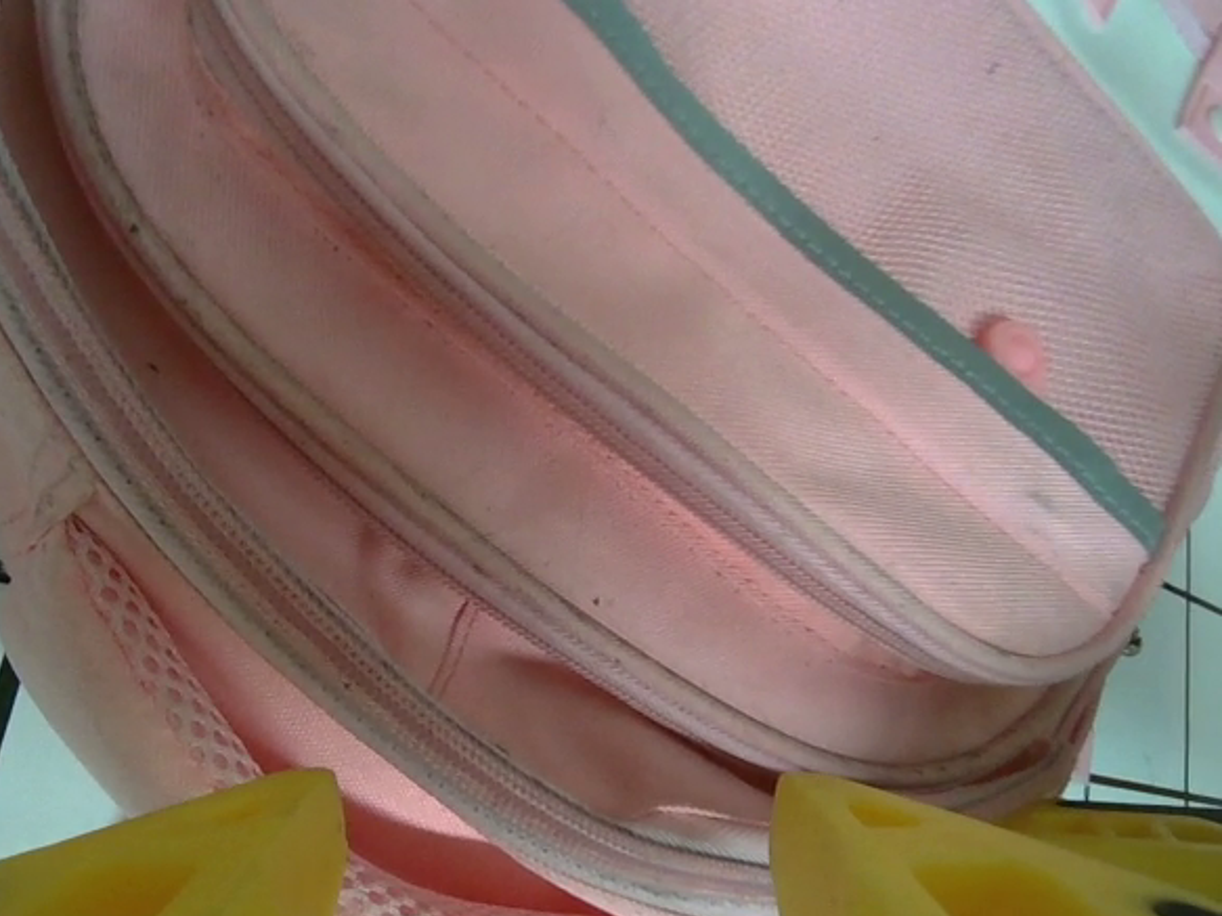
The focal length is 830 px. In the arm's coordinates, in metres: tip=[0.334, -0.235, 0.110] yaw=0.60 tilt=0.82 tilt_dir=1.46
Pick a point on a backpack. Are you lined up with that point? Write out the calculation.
Backpack: at (506, 546)
Going straight down, the gripper lands at: (437, 769)
Gap right in the picture ≈ 0.010 m
Gap up in the picture ≈ 0.033 m
Picture right, in the arm's axes = (cos(yaw), sin(yaw)) = (cos(0.60), sin(0.60)) = (0.825, 0.565)
Picture up, in the arm's axes = (-sin(yaw), cos(yaw)) = (-0.565, 0.825)
Move = gap right * picture right + gap up * picture up = 0.010 * (0.825, 0.565) + 0.033 * (-0.565, 0.825) = (-0.010, 0.033) m
Goal = tip + move = (0.334, -0.235) + (-0.010, 0.033) = (0.324, -0.202) m
Length of the move = sqrt((-0.010)^2 + 0.033^2) = 0.034 m
Lined up (within 0.02 m)? 0.034 >= 0.02, so no
